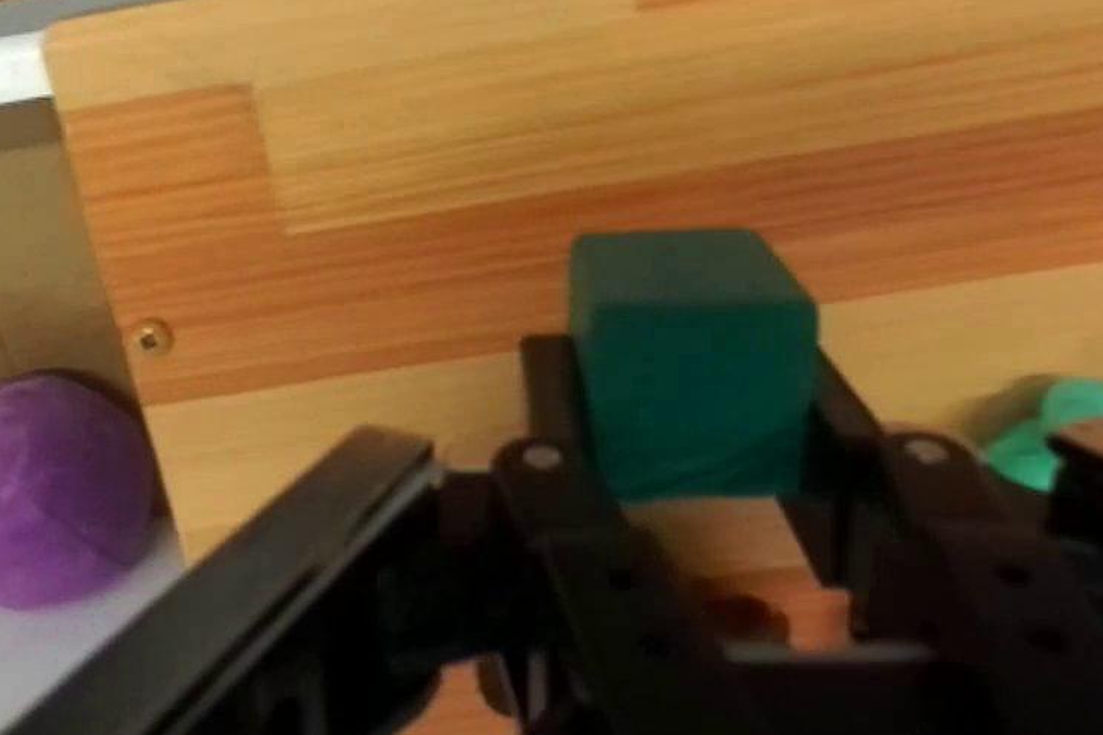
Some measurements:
To grasp the green block near (x=689, y=304), the gripper must open about 1.2in.
The camera depth at the green block near (x=689, y=304) is 5.6in.
